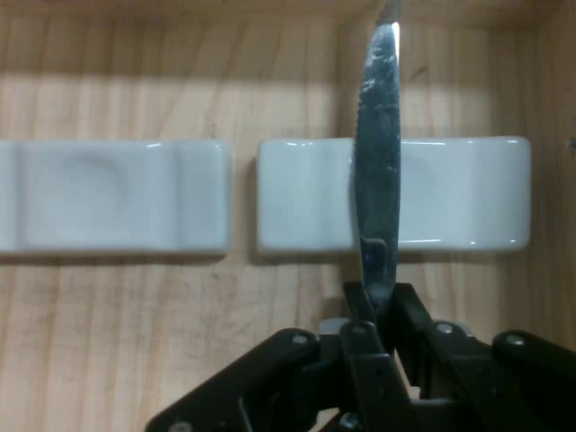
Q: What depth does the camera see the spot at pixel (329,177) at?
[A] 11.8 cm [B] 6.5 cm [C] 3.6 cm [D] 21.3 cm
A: D
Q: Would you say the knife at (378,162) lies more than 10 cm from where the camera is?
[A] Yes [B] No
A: A
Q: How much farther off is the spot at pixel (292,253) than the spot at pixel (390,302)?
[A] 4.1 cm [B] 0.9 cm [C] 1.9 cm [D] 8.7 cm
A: A
